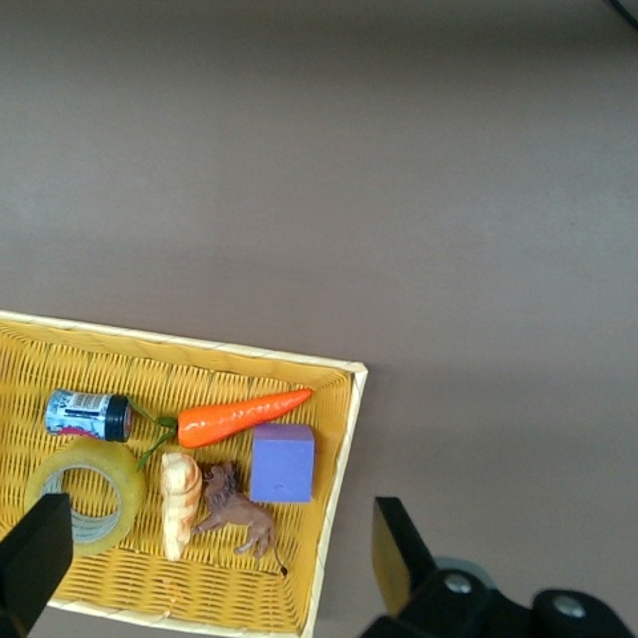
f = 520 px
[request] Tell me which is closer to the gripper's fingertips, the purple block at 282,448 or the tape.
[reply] purple block
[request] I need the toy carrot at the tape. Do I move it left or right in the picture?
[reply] left
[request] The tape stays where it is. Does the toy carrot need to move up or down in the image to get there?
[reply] down
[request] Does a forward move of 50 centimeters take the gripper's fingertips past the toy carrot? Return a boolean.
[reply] true
